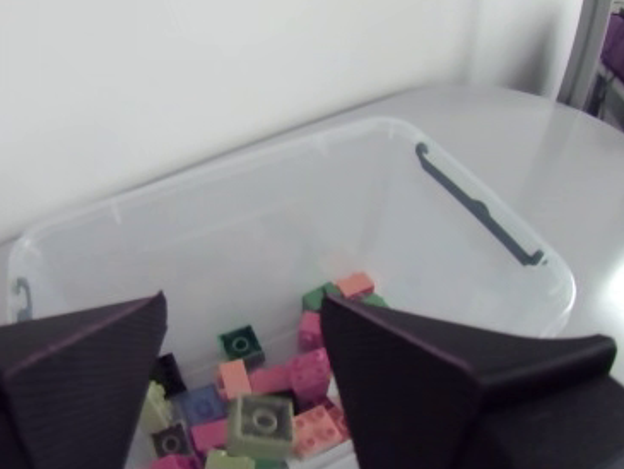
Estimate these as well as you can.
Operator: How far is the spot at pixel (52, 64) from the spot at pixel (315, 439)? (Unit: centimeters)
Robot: 43.1cm.
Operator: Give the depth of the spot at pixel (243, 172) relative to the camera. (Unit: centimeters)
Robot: 23.3cm.
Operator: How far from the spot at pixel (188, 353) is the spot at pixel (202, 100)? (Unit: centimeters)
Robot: 32.0cm.
